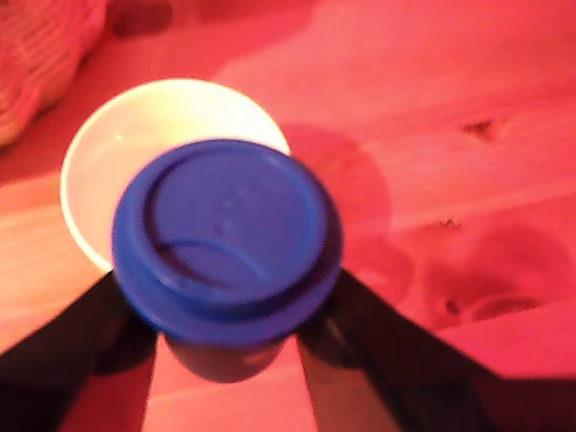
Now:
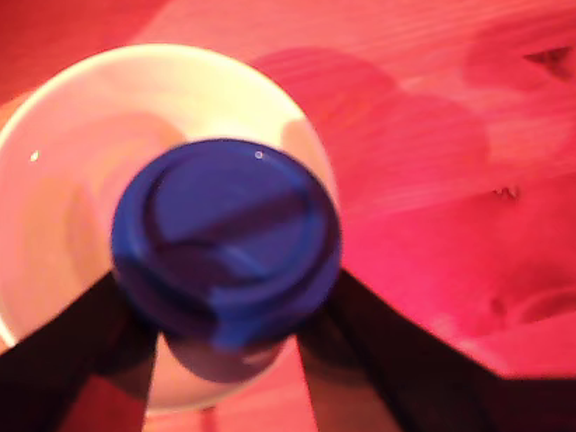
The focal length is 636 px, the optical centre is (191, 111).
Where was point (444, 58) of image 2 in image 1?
[395, 129]
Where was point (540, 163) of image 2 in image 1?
[476, 201]
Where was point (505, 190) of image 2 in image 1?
[449, 221]
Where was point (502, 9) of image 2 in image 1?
[435, 96]
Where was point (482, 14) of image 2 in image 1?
[421, 100]
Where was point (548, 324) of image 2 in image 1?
[496, 322]
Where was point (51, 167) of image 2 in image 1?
[110, 166]
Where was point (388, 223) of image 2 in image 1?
[360, 244]
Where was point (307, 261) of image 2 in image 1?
on the gripper
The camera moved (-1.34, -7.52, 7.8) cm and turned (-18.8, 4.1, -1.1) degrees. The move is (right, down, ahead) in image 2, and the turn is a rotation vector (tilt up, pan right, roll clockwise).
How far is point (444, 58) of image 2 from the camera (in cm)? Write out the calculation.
Match in image 1: (395, 129)
Lens distortion: small
With the camera's turn undone = (395, 129) rotated by (18.8, -4.1, 1.1) degrees = (355, -80)
Shift in y = -80 − 58 = -138 px
Pixels from centre = -80 − 111 = -191 px
Depth = (focal length × move down − pixels from centre × move ahead) / shift = (636 × (-7.52) − (-191) × 7.8) / (-138) = (-4782.72 − (-1489.8)) / (-138) = -3292.92 / (-138) = 23.9 cm
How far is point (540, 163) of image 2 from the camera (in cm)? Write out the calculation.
Match in image 1: (476, 201)
Lens distortion: small
With the camera's turn undone = (476, 201) rotated by (18.8, -4.1, 1.1) degrees = (425, -4)
Shift in y = -4 − 163 = -167 px
Pixels from centre = -4 − 111 = -115 px
Depth = (focal length × move down − pixels from centre × move ahead) / shift = (636 × (-7.52) − (-115) × 7.8) / (-167) = (-4782.72 − (-897)) / (-167) = -3885.72 / (-167) = 23.3 cm
